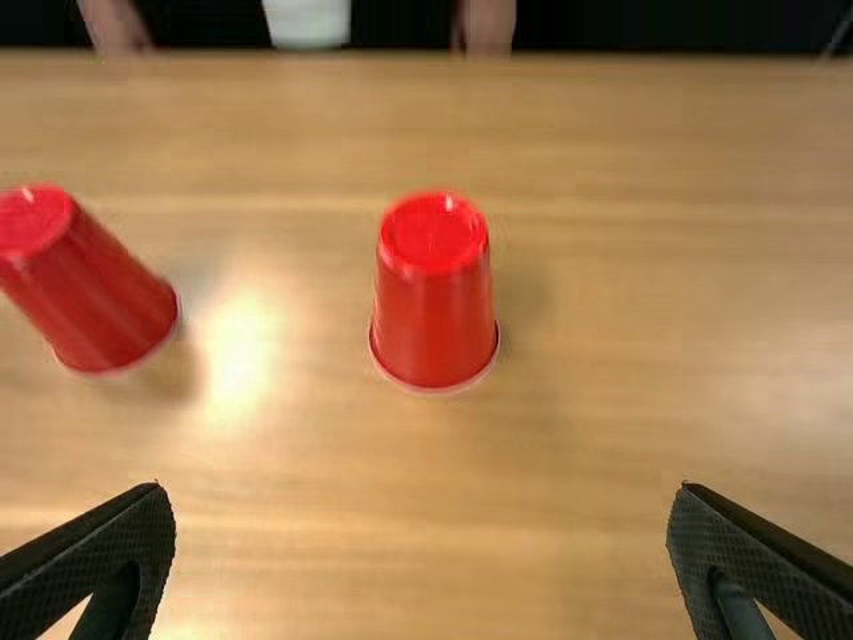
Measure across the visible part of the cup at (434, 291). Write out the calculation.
True span ≈ 7.1 cm
Opposite edges: (375, 291), (491, 291)
Apparent span = 491 - 375 = 116 px
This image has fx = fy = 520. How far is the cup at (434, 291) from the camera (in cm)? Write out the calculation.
Distance from the camera = focal length × true span / apparent span = 520 × 7.1 / 116 = 31.8 cm
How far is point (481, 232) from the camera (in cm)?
29.0
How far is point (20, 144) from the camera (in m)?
0.516
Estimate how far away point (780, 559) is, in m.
0.065
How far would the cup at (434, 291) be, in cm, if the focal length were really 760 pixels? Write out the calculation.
Distance from the camera = focal length × true span / apparent span = 760 × 7.1 / 116 = 46.5 cm
